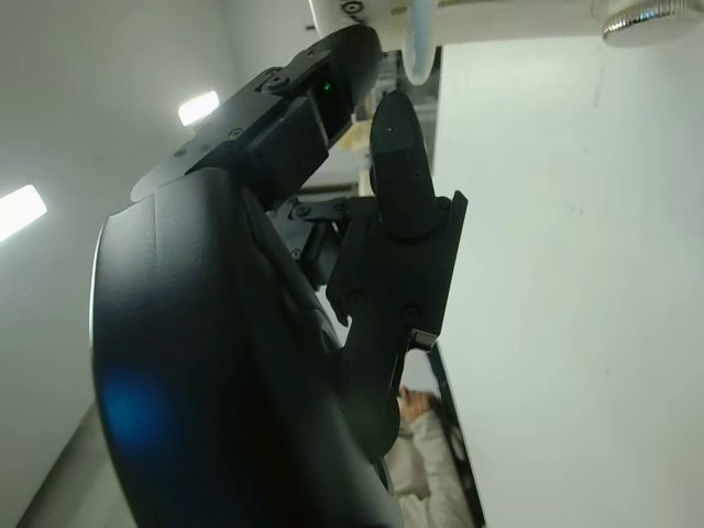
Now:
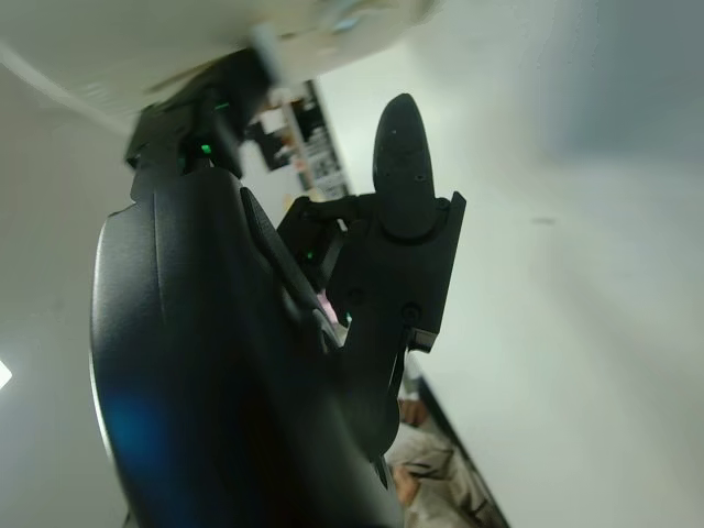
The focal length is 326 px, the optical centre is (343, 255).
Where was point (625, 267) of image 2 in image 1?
out of view
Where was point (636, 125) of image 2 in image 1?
out of view
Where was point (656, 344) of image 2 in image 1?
out of view
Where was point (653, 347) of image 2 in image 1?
out of view
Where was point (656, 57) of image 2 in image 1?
out of view
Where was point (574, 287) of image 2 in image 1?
out of view
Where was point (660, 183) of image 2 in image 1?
out of view
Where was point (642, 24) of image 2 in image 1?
out of view
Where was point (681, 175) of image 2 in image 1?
out of view
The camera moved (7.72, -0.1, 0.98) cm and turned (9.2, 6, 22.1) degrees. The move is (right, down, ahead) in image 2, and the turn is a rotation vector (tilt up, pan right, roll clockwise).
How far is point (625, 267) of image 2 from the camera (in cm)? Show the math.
In image 1: out of view, so can't triangulate
Depth ≈ 9.6 cm
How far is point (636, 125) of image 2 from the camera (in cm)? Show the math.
In image 1: out of view, so can't triangulate
Depth ≈ 7.5 cm
